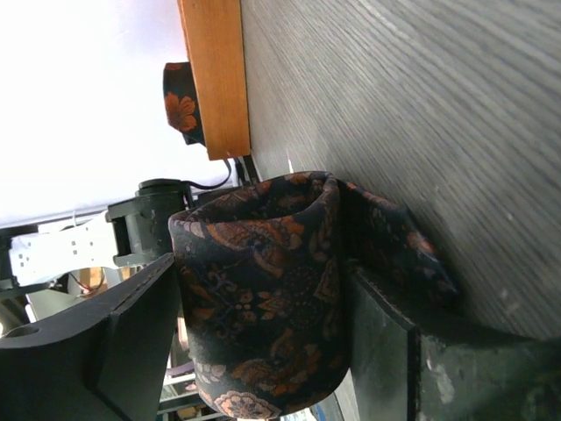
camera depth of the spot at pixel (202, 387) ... 12 cm
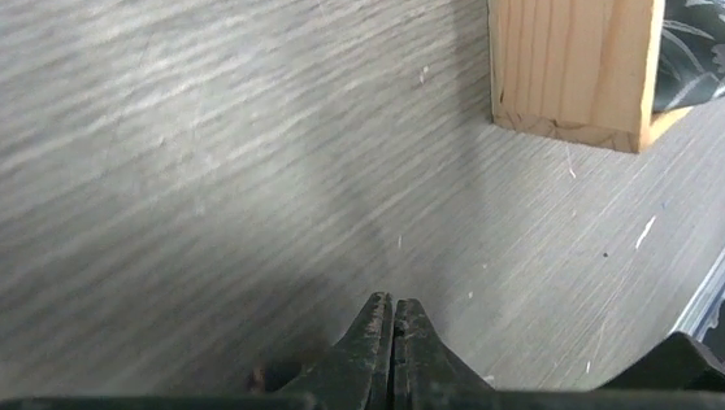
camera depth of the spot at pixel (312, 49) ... 13 cm
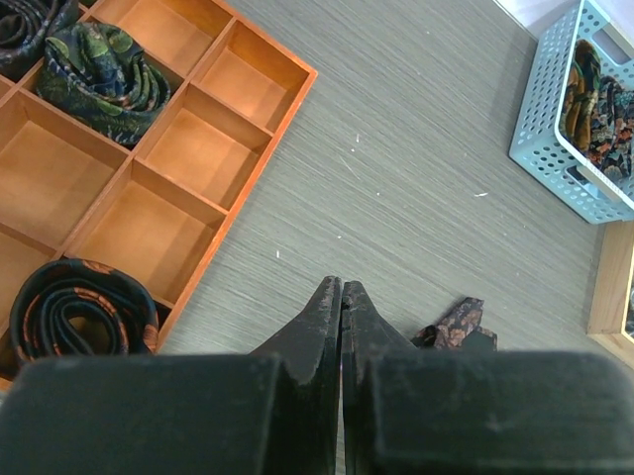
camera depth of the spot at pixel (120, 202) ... 36 cm
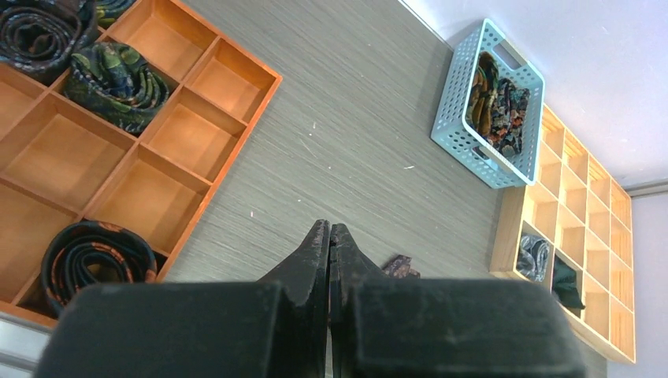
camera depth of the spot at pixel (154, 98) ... 35 cm
